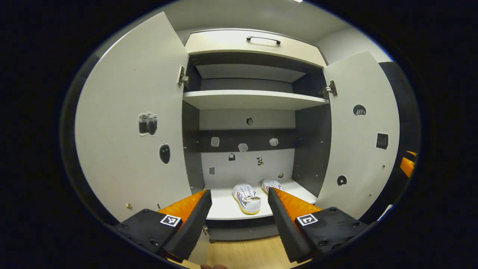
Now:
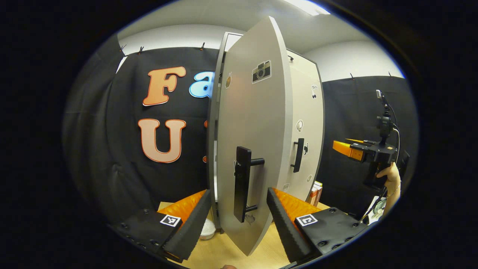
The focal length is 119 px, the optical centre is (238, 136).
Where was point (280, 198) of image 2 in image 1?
on the gripper
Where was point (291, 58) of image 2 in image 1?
[277, 42]
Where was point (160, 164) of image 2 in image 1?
hidden
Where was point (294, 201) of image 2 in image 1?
on the gripper
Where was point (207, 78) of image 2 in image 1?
hidden
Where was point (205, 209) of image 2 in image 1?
on the gripper
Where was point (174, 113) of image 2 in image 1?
hidden
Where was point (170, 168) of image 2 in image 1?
hidden
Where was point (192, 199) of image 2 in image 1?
on the gripper
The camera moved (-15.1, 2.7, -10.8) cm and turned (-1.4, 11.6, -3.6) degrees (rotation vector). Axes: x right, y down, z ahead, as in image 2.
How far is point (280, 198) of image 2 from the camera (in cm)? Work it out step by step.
Same point in image 1: it moves with the camera, so can't triangulate
Depth: about 10.9 cm
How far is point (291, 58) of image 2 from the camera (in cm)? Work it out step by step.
Same point in image 1: (277, 42)
Lens distortion: too large to triangulate
Depth: about 40.5 cm
